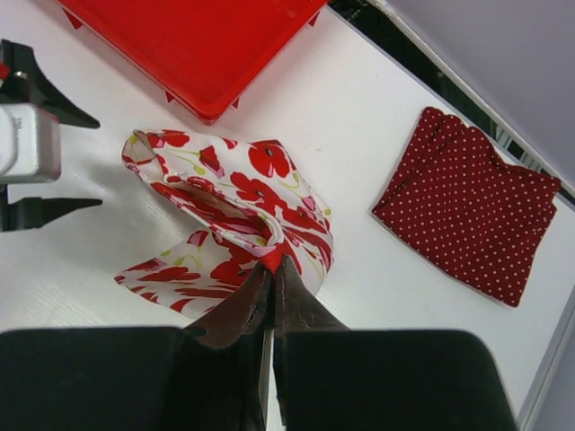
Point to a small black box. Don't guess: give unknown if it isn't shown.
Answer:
unknown
